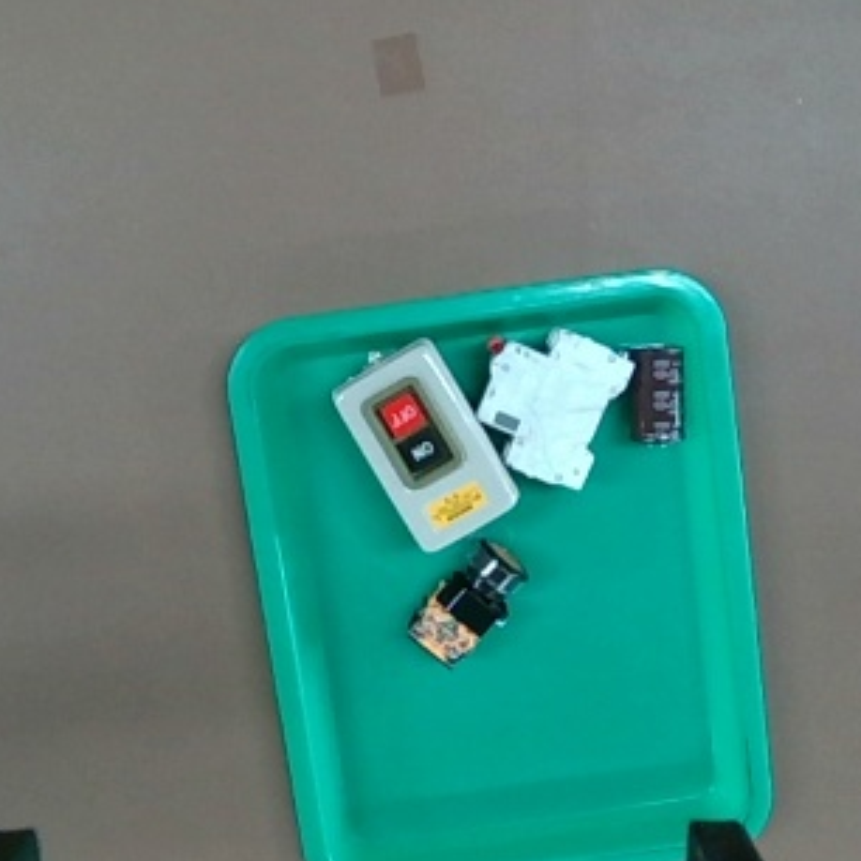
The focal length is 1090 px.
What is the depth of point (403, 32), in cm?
57.3
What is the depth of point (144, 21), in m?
0.57
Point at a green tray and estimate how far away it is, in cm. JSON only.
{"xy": [558, 758], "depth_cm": 62.8}
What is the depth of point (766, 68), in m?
0.58
